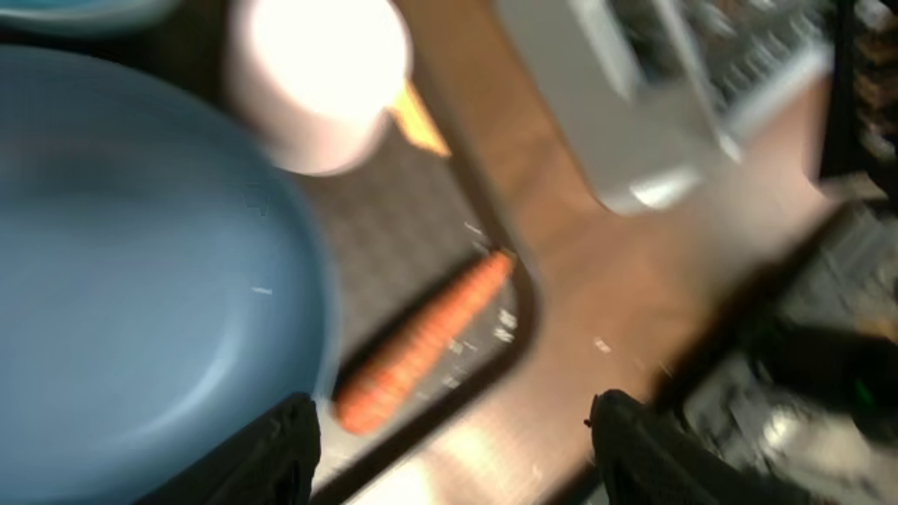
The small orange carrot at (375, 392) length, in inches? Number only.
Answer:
5.3
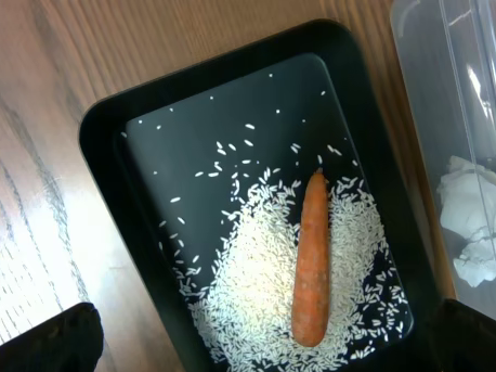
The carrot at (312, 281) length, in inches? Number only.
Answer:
5.0
